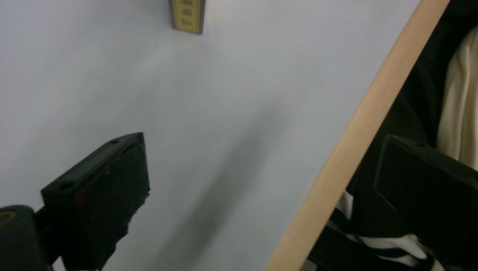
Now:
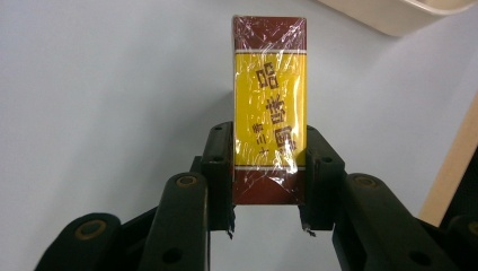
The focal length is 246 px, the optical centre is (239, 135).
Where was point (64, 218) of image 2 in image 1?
out of view
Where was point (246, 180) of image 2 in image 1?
out of view
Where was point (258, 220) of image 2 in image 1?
[185, 96]
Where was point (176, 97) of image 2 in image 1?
out of view
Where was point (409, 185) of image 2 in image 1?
[343, 92]
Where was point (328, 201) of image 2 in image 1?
on the gripper
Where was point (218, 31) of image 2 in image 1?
out of view
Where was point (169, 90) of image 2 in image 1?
out of view
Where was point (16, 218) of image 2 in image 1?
out of view
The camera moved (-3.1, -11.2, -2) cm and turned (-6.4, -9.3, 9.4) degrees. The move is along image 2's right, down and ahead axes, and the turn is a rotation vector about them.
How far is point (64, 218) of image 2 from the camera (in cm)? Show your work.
Match in image 1: out of view, so can't triangulate
Depth by eye ≈ 19.8 cm
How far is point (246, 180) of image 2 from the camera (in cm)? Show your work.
Match in image 1: out of view, so can't triangulate
Depth by eye ≈ 8.5 cm
